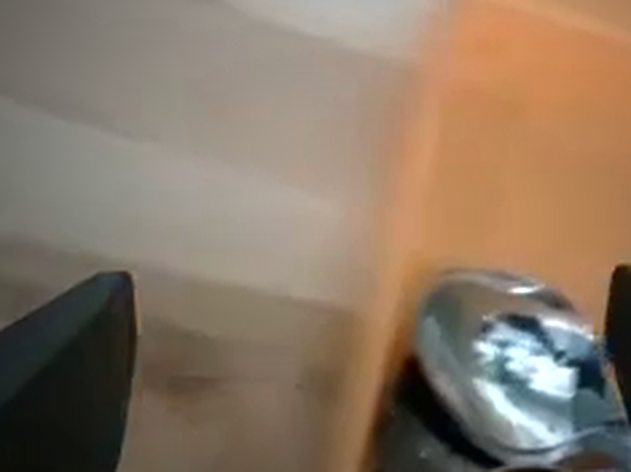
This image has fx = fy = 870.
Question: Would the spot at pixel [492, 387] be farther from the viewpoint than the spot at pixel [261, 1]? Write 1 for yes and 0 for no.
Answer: 0

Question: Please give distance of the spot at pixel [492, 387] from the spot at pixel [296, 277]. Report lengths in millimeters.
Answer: 59

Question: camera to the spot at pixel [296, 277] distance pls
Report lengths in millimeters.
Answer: 237

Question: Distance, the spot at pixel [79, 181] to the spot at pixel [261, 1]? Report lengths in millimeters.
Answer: 72

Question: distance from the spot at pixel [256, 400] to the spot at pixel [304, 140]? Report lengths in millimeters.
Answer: 71

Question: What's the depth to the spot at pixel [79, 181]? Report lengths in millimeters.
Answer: 231

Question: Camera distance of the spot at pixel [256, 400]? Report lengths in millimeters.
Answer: 231

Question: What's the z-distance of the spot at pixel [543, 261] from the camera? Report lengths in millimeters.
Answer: 248

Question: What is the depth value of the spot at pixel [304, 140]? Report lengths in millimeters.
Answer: 243

